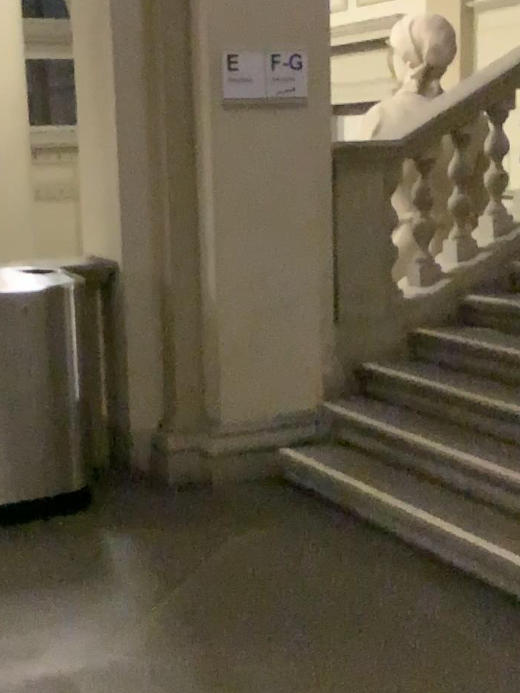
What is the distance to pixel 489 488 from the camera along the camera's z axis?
4.66 meters

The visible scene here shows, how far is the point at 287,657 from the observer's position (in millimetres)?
3610

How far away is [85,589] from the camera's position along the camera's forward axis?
165 inches

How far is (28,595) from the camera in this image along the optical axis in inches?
163

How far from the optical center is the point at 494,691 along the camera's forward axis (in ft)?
11.0

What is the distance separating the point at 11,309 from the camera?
191 inches
